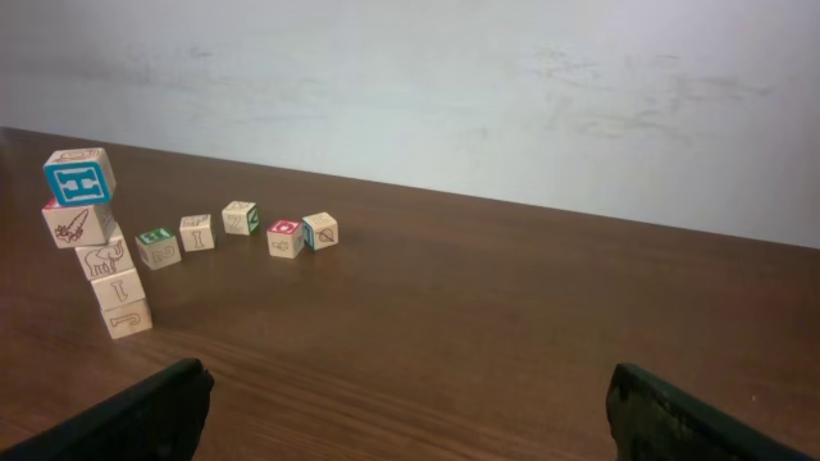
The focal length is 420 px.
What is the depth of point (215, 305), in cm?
38.5
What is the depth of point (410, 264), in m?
0.462
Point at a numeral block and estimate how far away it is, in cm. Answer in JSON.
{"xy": [158, 245], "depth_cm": 42.5}
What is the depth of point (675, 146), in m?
0.531
